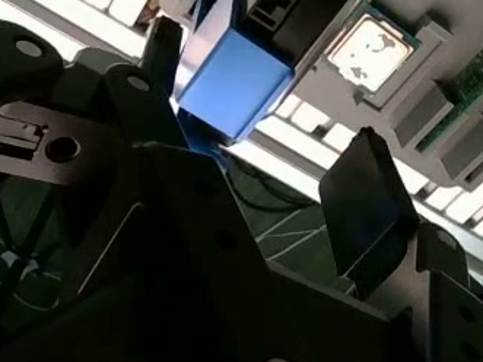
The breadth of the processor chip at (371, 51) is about 3.4 cm.
